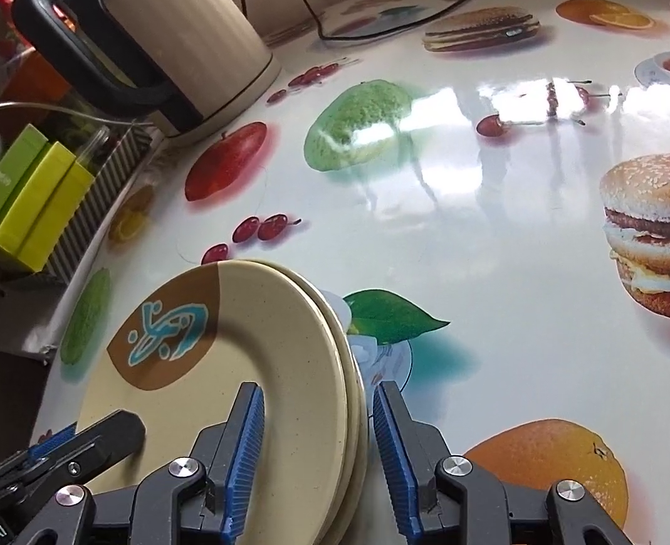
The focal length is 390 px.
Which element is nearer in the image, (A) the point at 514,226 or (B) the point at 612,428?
(B) the point at 612,428

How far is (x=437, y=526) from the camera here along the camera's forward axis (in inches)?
2.46

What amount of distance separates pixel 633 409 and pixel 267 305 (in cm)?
13.3

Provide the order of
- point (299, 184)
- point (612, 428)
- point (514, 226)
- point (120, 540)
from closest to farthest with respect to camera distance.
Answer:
point (120, 540)
point (612, 428)
point (514, 226)
point (299, 184)

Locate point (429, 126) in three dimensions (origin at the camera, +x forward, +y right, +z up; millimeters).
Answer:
(198, 52, 81)

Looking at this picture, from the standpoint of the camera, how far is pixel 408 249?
0.529 ft

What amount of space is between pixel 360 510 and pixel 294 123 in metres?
0.248

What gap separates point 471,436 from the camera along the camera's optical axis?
110mm

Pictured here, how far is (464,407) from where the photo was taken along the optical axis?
0.383ft

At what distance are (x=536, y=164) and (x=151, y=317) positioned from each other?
0.638ft

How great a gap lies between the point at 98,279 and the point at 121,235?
0.047 m

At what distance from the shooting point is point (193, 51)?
11.03 inches

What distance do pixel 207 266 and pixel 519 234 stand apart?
0.132 meters

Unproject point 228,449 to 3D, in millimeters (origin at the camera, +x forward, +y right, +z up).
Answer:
(83, -25, -42)

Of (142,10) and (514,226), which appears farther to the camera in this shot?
(142,10)

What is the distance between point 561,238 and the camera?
5.12 inches

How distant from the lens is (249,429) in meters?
0.095

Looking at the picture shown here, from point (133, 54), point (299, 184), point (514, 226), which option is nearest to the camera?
point (514, 226)

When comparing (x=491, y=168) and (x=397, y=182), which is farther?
(x=397, y=182)

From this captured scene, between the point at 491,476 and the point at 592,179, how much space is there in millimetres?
130

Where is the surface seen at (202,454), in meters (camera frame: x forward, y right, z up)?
(0.080, -0.031, -0.043)

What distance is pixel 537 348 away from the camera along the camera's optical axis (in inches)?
4.53

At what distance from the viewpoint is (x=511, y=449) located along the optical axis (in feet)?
0.334
